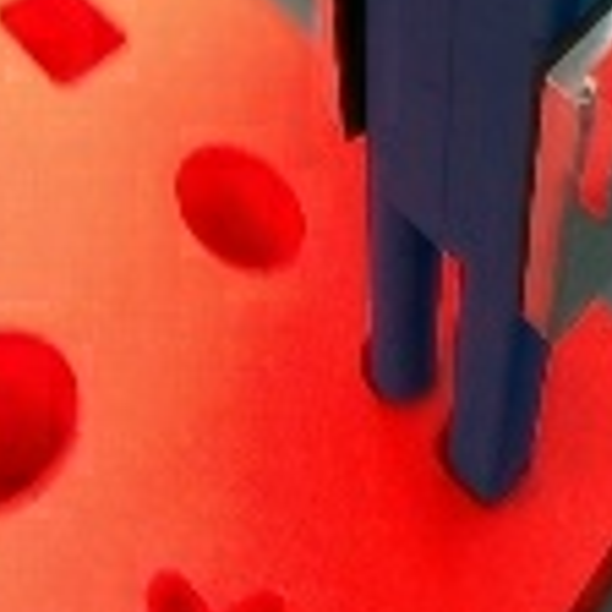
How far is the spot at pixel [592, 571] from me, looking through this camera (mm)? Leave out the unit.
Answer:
170
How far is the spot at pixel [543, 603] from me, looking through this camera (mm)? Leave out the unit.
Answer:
167
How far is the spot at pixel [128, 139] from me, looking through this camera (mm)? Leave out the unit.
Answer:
232
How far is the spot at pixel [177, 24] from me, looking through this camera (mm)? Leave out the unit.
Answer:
256
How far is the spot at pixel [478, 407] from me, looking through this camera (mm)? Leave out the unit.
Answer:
161
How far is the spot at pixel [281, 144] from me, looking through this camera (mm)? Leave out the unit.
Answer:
232
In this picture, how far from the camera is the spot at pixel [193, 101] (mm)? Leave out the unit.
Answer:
240
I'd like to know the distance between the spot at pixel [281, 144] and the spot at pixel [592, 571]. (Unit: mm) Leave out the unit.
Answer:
116
